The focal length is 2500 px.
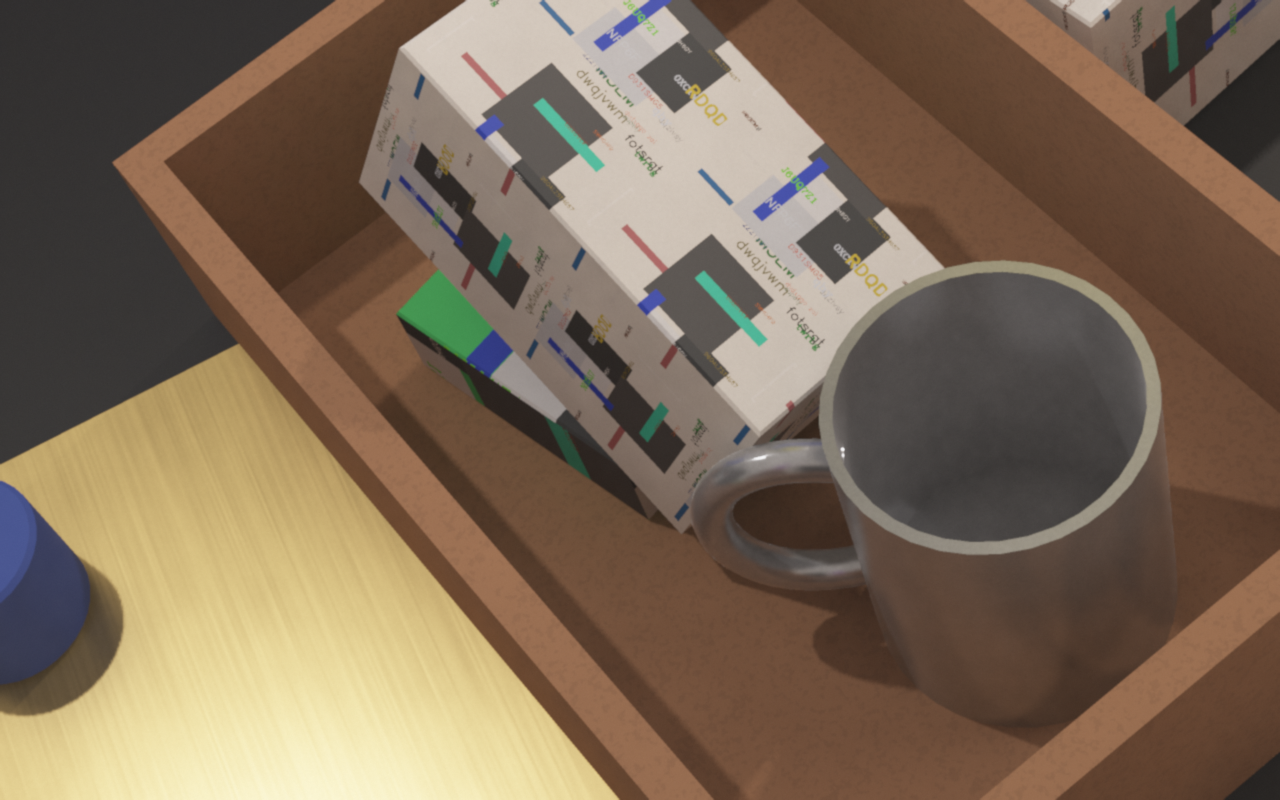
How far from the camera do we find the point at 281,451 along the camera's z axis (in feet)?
2.283

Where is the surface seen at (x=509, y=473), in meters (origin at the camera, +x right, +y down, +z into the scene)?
(-0.035, 0.020, 0.672)

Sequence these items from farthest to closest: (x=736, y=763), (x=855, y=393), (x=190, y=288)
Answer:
1. (x=190, y=288)
2. (x=736, y=763)
3. (x=855, y=393)

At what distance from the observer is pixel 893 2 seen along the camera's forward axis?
26.37 inches

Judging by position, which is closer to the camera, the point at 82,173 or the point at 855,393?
the point at 855,393

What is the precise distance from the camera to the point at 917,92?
2.294 ft

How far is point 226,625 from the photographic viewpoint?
2.201 feet

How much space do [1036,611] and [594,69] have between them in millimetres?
163

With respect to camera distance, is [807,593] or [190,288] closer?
[807,593]

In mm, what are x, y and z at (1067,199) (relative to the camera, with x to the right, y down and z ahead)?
(112, -53, 657)

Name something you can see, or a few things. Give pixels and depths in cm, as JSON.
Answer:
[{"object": "mug", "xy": [984, 457], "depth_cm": 63.2}]

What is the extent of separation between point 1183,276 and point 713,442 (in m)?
0.133

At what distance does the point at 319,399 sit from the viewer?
0.609 metres

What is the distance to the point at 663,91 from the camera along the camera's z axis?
1.934 ft

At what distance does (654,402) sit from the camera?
23.35 inches

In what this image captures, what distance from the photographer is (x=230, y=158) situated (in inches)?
26.55

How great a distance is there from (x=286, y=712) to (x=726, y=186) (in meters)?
0.186

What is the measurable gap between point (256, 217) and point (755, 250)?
0.582ft
